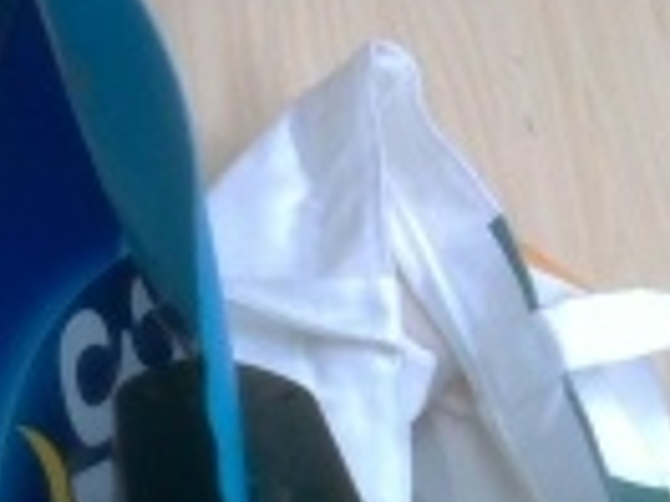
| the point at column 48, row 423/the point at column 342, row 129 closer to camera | the point at column 48, row 423 |
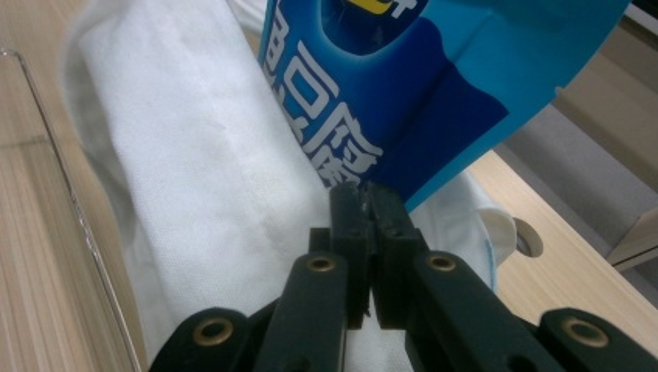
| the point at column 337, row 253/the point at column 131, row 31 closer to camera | the point at column 337, row 253 |
